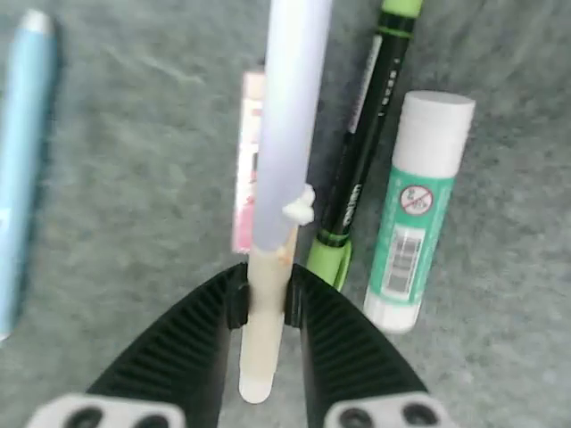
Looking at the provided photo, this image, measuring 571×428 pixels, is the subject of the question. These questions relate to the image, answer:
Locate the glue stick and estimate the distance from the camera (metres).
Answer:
[417,209], 0.125 metres

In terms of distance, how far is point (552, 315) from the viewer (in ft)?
0.54

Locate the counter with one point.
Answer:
(135, 178)

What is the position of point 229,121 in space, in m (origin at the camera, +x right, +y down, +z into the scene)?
(-0.022, -0.032, 0.137)

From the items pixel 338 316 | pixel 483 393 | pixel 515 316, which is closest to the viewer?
pixel 338 316

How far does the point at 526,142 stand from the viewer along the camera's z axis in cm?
13.5

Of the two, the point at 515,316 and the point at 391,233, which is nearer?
the point at 391,233

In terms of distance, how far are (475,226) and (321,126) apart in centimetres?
6.8

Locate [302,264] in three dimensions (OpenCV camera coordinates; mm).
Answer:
(3, 20, 161)

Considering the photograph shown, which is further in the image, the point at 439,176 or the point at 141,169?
the point at 141,169

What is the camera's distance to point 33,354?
18.6 cm

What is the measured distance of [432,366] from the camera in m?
0.18

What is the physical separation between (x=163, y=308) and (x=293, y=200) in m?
0.10

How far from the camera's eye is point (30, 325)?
0.18m

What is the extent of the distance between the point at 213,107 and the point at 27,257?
102 millimetres

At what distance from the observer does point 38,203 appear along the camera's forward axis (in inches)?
6.03

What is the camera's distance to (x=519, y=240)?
0.15m

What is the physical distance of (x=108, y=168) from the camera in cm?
14.6

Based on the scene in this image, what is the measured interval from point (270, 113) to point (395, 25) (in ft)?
0.15
